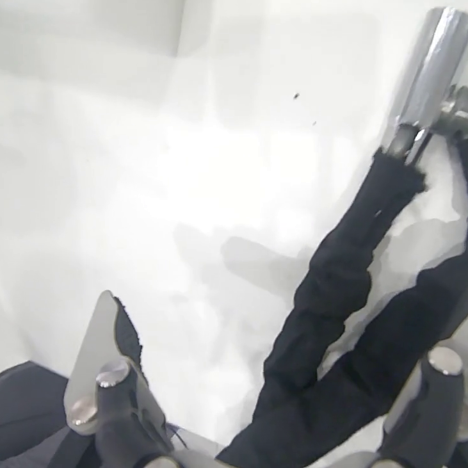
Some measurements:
Q1. Quick one: depth of the metal cylinder seen at (447, 37)?
A1. Depth: 94 millimetres.

Q2. Any idea how wide the metal cylinder seen at (447, 37) is?
A2. My estimate is 16 millimetres.

